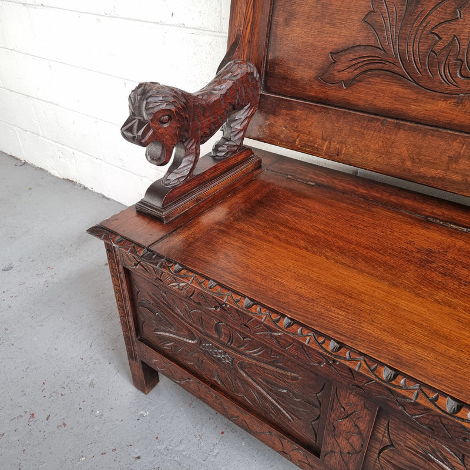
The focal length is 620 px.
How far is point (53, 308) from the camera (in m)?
1.877
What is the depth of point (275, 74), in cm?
138.3
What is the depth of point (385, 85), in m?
1.257
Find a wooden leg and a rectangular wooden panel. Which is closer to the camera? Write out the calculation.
Wooden leg: at (128, 325), depth ≈ 143.4 cm
Rectangular wooden panel: at (232, 361), depth ≈ 124.3 cm
Depths: 124.3 < 143.4
Closer to the camera: rectangular wooden panel
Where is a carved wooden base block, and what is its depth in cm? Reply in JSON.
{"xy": [199, 186], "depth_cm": 129.7}
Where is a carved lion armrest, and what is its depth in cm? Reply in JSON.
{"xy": [190, 130], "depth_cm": 123.4}
